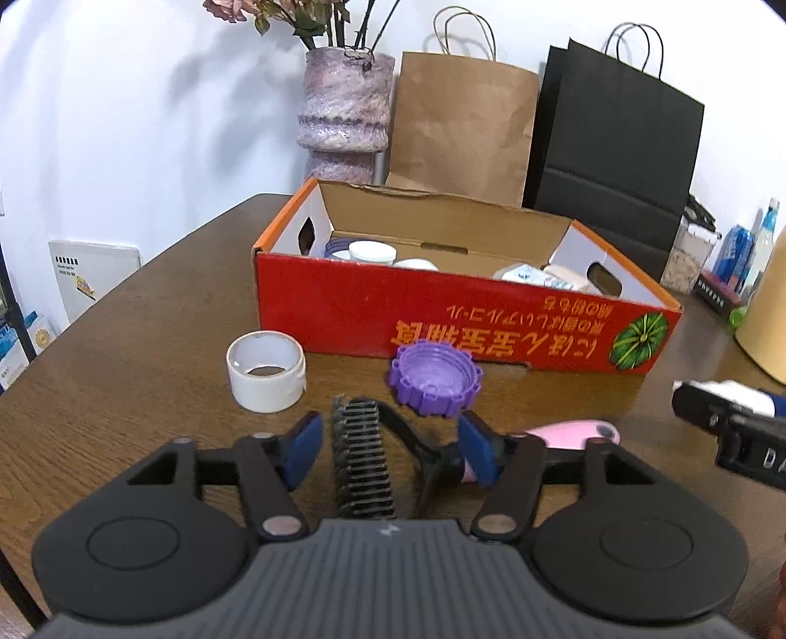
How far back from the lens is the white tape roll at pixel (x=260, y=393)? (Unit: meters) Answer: 0.19 m
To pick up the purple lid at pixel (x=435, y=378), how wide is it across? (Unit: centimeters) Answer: 5 cm
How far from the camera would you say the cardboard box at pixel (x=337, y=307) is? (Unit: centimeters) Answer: 22 cm
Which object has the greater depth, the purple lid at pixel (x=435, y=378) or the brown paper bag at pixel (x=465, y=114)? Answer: the brown paper bag
